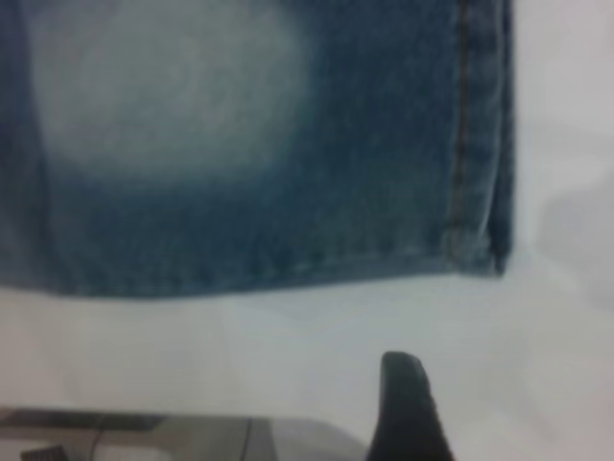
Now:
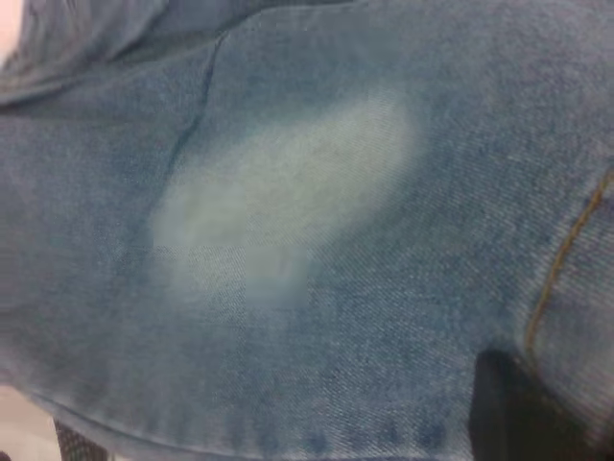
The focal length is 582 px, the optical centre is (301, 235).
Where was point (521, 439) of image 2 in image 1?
on the gripper
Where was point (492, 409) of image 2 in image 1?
on the gripper
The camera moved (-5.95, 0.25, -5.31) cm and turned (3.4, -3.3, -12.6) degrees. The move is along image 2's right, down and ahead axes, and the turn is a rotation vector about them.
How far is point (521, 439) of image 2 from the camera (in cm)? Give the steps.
In image 1: it moves with the camera, so can't triangulate
Estimated depth ≈ 9.0 cm
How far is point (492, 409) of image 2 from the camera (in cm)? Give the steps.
In image 1: it moves with the camera, so can't triangulate
Estimated depth ≈ 10.5 cm
